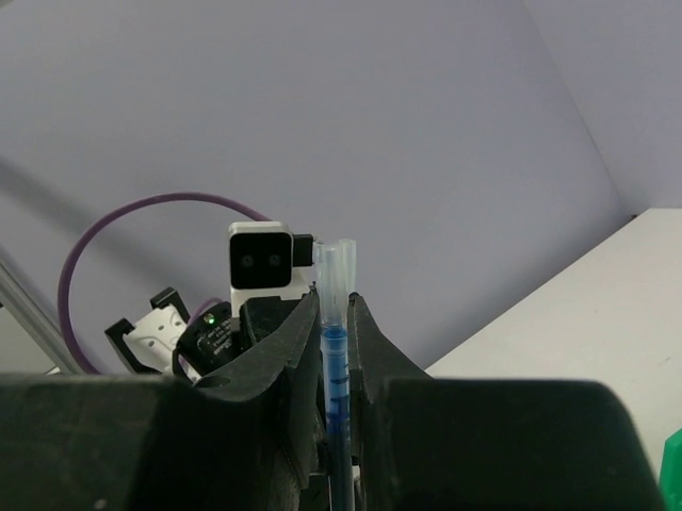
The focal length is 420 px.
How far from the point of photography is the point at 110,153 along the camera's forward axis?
0.671 m

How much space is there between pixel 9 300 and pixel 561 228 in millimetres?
997

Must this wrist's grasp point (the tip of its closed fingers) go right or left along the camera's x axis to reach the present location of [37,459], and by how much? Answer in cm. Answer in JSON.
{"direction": "left", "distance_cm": 1.7}

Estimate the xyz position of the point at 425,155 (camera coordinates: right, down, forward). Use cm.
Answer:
(14.0, -17.9, 77.6)

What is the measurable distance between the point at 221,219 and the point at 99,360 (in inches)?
12.31

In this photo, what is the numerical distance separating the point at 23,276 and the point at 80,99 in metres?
0.298

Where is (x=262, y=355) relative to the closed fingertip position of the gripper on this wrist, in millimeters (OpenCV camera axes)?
(-13, 3, -58)

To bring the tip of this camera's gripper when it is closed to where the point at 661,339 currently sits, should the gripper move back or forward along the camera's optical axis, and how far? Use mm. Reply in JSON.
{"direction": "forward", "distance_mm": 365}

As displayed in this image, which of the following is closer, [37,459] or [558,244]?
[37,459]

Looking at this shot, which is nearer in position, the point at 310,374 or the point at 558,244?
the point at 310,374

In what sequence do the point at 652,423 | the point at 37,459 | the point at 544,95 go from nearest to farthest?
1. the point at 37,459
2. the point at 652,423
3. the point at 544,95

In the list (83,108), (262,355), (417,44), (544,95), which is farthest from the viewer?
(544,95)

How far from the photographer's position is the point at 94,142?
665 millimetres

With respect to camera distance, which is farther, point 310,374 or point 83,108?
point 83,108

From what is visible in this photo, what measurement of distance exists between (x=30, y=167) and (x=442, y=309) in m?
0.746

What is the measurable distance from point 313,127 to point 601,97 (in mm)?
524

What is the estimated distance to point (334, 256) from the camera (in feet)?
0.469

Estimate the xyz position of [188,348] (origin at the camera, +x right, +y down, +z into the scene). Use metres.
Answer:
(-0.123, 0.073, 0.316)

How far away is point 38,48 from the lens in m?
0.636

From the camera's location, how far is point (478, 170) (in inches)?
31.52

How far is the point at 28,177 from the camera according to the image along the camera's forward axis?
0.653 meters

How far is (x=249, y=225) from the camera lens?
28.5 centimetres

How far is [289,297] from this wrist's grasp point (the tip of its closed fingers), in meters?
0.152

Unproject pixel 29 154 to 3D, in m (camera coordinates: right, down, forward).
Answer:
(-0.505, -0.153, 0.649)

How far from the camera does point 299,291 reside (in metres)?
0.298

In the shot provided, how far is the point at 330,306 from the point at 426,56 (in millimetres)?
731

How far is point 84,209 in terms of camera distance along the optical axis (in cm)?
67.3
